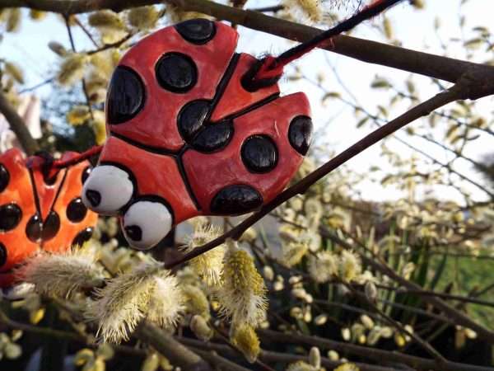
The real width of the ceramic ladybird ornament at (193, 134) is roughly 6.4 centimetres.
